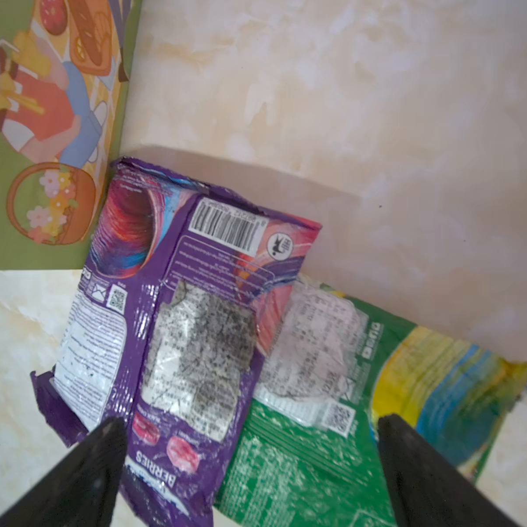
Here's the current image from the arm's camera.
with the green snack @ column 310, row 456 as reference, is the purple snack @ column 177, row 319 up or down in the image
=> up
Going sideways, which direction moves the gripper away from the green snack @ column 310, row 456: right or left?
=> left
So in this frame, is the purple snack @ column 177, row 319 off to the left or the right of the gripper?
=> left
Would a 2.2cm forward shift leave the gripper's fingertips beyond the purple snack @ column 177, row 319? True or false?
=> false
